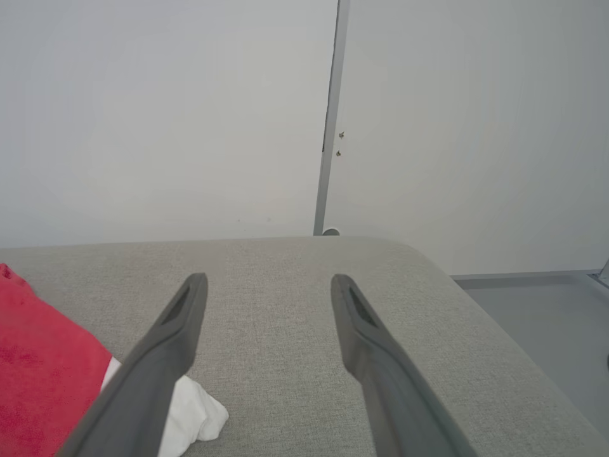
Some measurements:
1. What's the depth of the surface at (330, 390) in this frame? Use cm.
About 26 cm.
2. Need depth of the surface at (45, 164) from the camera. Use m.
About 0.50 m.
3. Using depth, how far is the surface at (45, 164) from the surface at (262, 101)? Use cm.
About 40 cm.
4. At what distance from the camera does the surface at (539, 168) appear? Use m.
About 0.82 m.
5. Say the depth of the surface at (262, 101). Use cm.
About 55 cm.
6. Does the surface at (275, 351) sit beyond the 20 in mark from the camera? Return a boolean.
False
